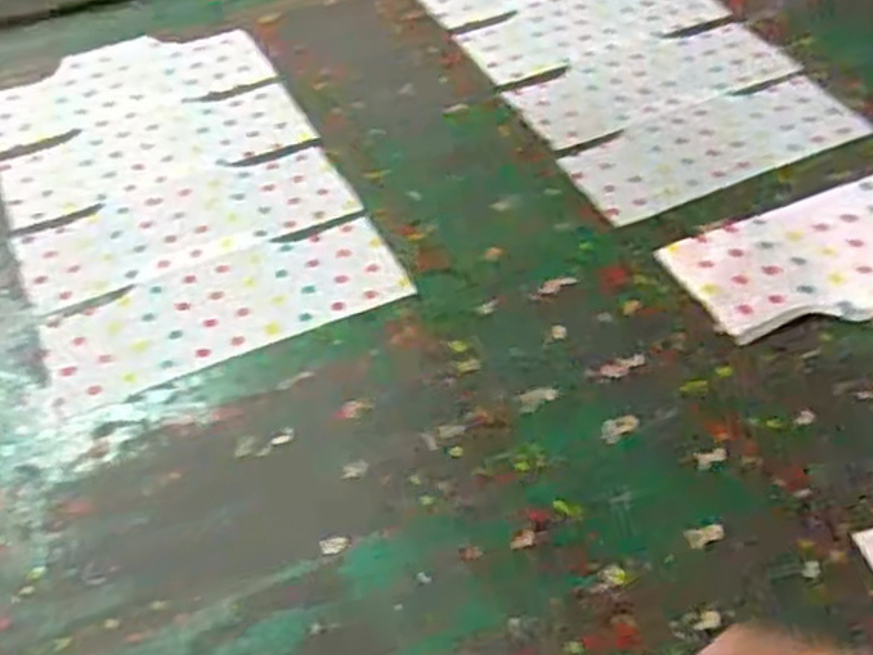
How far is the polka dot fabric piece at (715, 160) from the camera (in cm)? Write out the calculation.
Edge pixels: (583, 194), (836, 98)
Physical size ≈ 25.3 cm
Size in the image = √((836 − 583)² + (194 − 98)²) = 271 px
Focal length ≈ 980 px
Depth = focal length × physical size ÷ size in the image = 980 × 25.3 ÷ 271 = 91.5 cm
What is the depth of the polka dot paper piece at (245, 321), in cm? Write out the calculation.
Edge pixels: (47, 376), (392, 251)
Physical size ≈ 29.4 cm
Size in the image = √((392 − 47)² + (376 − 251)²) = 367 px
Depth = focal length × physical size ÷ size in the image = 980 × 29.4 ÷ 367 = 78.5 cm
